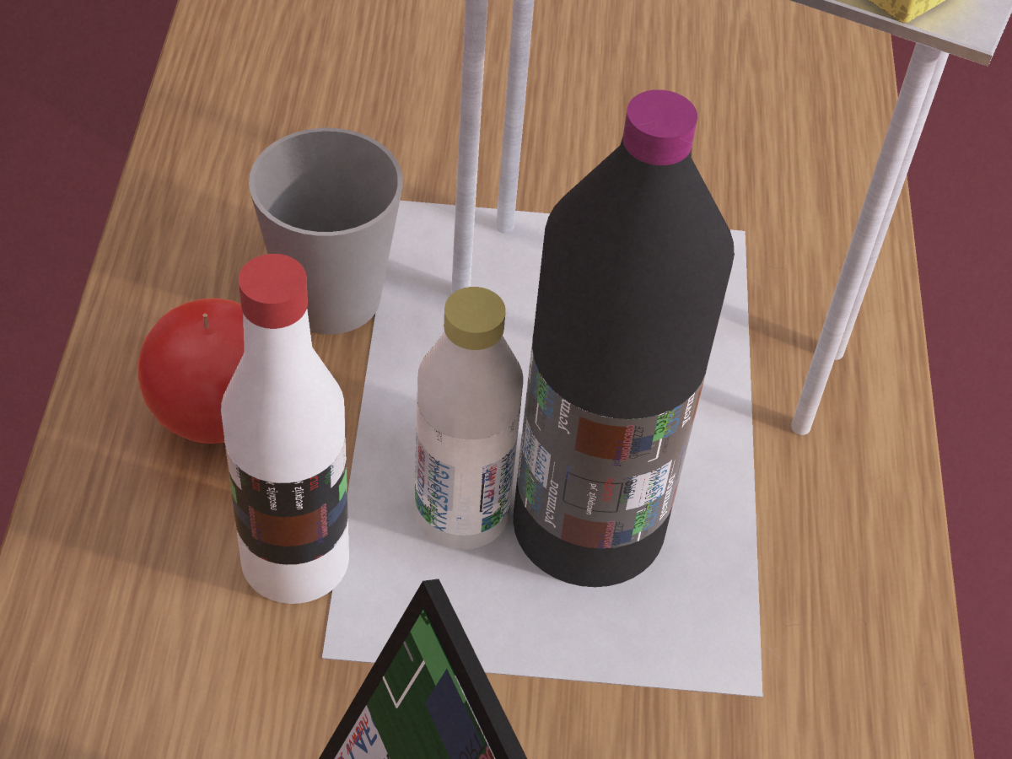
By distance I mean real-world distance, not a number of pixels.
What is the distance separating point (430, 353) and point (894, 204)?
28.4 cm

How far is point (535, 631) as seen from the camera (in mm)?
875

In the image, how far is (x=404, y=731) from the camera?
2.253ft

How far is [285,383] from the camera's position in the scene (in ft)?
2.46

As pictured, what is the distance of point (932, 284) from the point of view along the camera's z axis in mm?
1972

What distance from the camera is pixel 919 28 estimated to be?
0.73 metres

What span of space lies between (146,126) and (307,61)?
129mm

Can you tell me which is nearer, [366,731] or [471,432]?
[366,731]

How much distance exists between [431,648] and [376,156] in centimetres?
38.8

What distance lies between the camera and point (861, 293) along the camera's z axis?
96.0 cm

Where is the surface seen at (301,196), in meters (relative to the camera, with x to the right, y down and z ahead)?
(-0.126, -0.112, 0.990)

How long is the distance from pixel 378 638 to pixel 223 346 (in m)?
0.18

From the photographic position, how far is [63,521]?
902 millimetres

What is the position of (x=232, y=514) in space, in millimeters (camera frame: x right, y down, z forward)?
(-155, 76, 912)

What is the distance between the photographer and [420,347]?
3.265ft

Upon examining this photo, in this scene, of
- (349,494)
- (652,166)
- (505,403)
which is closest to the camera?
(652,166)

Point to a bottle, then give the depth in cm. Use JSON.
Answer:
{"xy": [467, 424], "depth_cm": 81.3}
